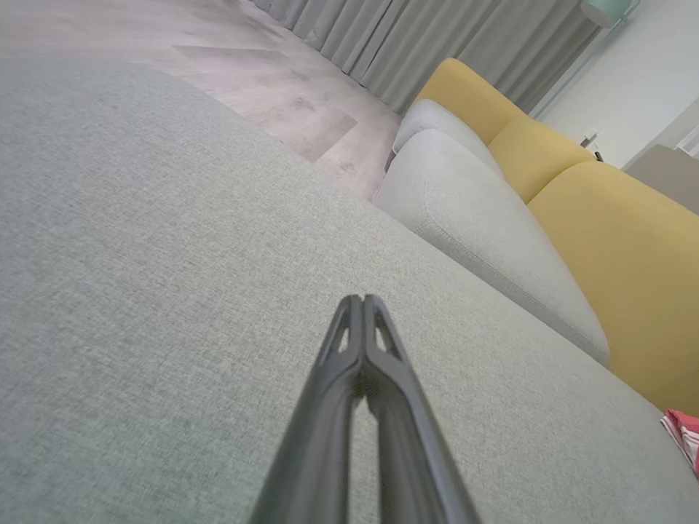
Tell which is farther away: the wooden floor at x=301, y=110 or the spot at x=609, y=105. The spot at x=609, y=105.
Which is farther away in this picture, the yellow backrest at x=657, y=290 or the spot at x=553, y=102? The spot at x=553, y=102.
in the picture how much farther away the spot at x=281, y=82 is than the spot at x=560, y=310
(in feet) A rough figure will do. Say it as you would aloud. Four feet.
Which is the more faraway one, the spot at x=510, y=175 or the spot at x=275, y=215? The spot at x=510, y=175.
